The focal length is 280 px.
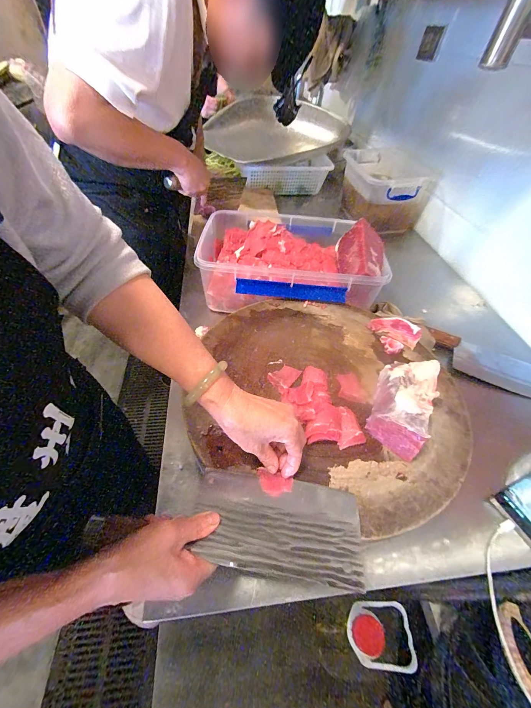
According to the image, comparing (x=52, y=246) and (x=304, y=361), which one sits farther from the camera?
(x=304, y=361)

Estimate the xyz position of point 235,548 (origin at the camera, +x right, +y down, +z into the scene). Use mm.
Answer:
(-31, 202, 281)

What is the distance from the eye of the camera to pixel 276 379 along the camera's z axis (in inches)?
17.92

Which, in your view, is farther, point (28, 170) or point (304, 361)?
point (304, 361)

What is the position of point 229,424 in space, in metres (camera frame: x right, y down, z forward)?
(-0.039, 0.076, 0.295)

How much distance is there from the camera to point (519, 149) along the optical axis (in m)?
0.76

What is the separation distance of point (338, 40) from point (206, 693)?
2310mm

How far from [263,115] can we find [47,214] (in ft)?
4.43

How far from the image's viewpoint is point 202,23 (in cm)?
54.7

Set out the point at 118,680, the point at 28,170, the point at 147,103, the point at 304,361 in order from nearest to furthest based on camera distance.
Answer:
the point at 28,170 < the point at 304,361 < the point at 147,103 < the point at 118,680

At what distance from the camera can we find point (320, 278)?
0.58 meters

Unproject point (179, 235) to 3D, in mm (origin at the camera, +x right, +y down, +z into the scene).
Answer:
(-248, -335, 805)

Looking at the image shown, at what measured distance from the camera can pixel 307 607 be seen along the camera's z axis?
95.1 centimetres

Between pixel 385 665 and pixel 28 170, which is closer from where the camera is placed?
pixel 28 170

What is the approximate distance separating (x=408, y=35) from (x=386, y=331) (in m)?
1.20

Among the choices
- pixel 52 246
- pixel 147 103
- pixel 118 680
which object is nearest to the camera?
pixel 52 246

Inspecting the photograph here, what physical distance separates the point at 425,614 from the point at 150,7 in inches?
47.25

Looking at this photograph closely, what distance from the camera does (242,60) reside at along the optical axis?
61.5 cm

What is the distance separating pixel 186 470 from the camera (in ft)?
1.38

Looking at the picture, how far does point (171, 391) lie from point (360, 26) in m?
1.64

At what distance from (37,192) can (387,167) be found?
124.1cm

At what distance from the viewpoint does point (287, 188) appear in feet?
3.86

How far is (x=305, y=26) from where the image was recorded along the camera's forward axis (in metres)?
0.55
